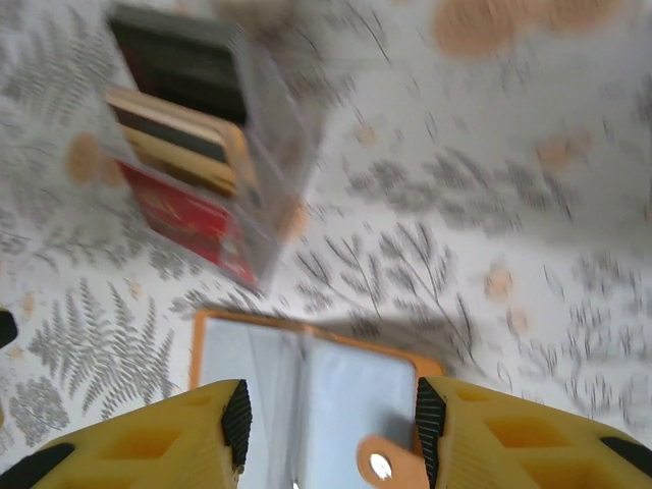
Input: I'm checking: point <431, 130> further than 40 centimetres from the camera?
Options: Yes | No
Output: No
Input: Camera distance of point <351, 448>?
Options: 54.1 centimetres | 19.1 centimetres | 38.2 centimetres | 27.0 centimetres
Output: 19.1 centimetres
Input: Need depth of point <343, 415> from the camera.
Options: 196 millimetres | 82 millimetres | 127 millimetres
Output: 196 millimetres
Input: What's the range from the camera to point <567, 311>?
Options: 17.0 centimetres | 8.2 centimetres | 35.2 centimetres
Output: 17.0 centimetres
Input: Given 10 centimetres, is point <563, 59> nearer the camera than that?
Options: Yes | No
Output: No
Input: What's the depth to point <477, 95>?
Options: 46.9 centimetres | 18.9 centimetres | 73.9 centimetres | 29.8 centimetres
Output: 18.9 centimetres
